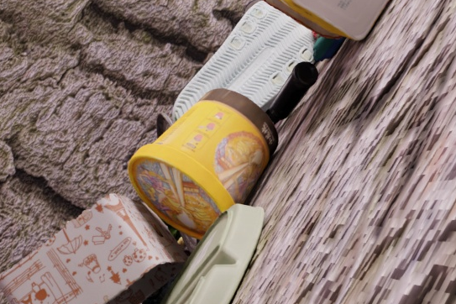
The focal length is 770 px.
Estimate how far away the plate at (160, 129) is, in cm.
93.4
